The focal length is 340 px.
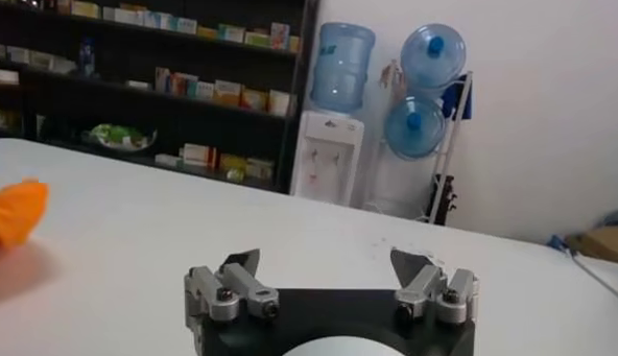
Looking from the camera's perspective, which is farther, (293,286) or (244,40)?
(244,40)

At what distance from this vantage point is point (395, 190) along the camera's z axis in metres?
2.005

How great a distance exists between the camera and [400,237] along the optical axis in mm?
601

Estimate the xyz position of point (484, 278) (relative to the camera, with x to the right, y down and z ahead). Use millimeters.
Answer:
(261, 149, 505)

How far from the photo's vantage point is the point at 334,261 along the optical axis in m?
0.480

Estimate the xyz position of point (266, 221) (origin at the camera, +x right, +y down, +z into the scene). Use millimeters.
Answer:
(-71, 73, 572)

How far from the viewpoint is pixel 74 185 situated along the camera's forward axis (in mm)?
586

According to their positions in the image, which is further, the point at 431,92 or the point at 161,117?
the point at 161,117

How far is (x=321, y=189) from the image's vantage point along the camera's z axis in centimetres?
170.9

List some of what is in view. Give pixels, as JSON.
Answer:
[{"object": "shirt", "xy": [5, 214]}]

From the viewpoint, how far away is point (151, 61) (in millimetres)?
1979

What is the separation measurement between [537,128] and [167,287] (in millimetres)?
2077

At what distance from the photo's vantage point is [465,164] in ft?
6.382

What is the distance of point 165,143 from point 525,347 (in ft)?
6.842

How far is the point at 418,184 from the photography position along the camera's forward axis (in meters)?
1.977

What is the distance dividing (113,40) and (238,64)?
76.2cm

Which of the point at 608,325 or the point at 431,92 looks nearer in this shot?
the point at 608,325

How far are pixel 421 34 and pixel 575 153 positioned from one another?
1.182 meters
